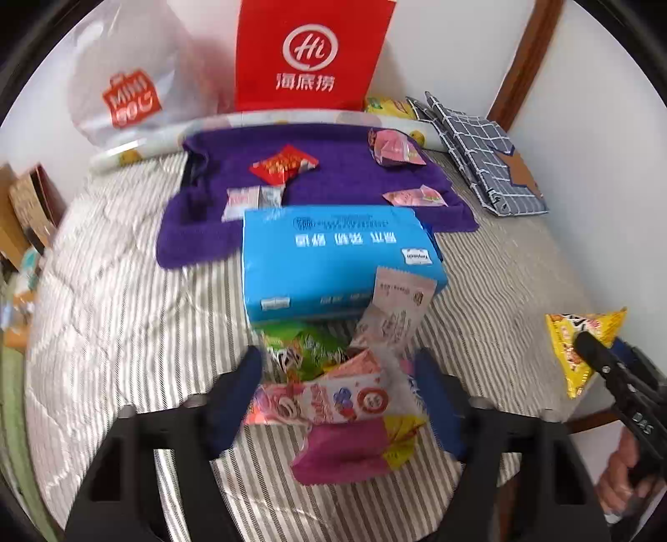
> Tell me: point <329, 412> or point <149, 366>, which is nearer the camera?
point <329, 412>
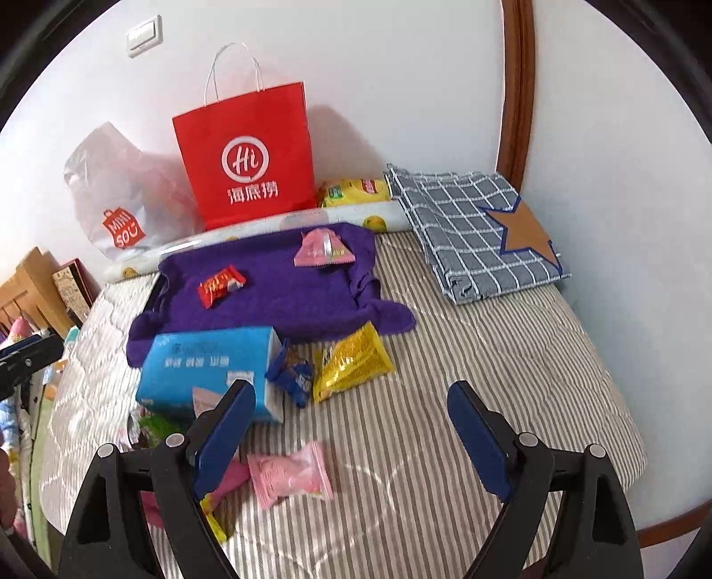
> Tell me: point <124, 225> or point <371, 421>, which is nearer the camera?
point <371, 421>
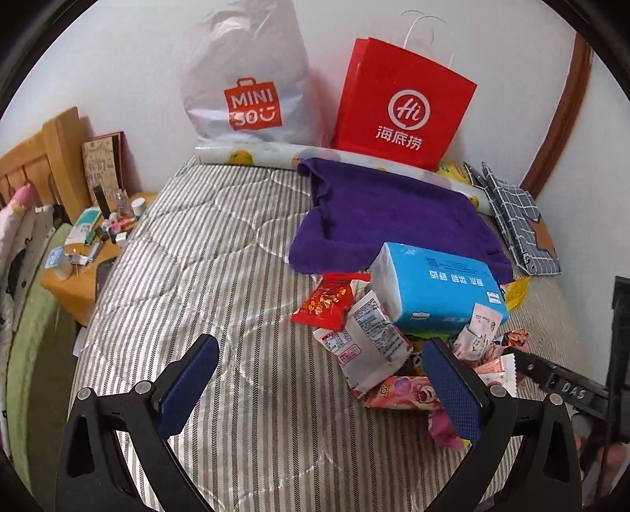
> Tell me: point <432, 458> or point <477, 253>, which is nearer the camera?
point <432, 458>
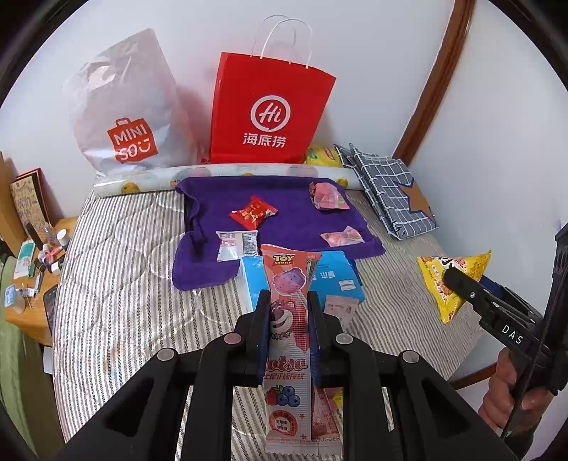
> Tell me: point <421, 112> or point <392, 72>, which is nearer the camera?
point <392, 72>
